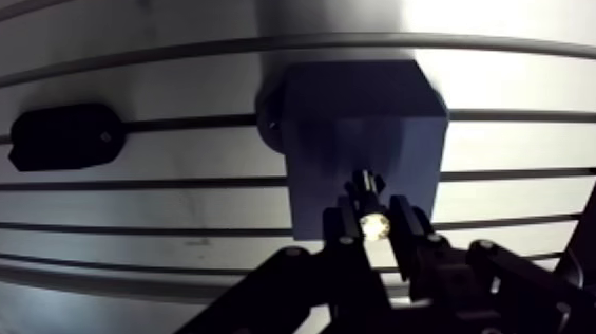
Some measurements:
Operator: At what distance from the camera does the blue block at (x=362, y=128) appear? (Unit: inches)
Robot: Approximately 7.0 inches.
Operator: At what distance from the camera does point (x=212, y=132) appear? (Unit: inches)
Robot: Approximately 10.4 inches.
Operator: At what distance from the camera does point (x=380, y=135) appear? (Unit: inches)
Robot: Approximately 7.0 inches.
Operator: At what distance from the camera does point (x=5, y=298) appear? (Unit: inches)
Robot: Approximately 15.7 inches.
Operator: At what distance from the camera does point (x=73, y=79) appear? (Unit: inches)
Robot: Approximately 9.5 inches.
